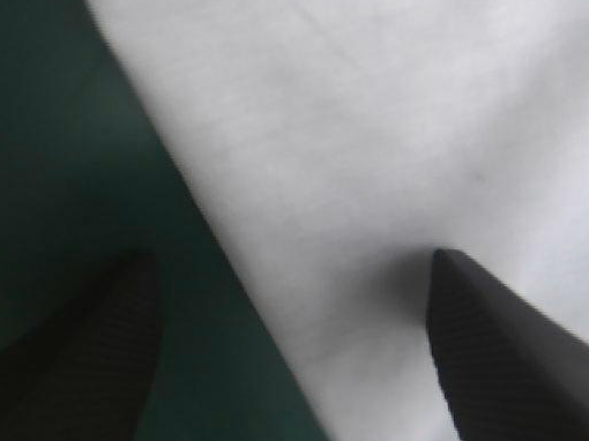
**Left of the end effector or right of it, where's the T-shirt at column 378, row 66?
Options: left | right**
right

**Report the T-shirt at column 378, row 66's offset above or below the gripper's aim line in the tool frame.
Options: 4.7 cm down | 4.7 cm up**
4.7 cm up

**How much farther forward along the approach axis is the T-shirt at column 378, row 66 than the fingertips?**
1.2 cm.

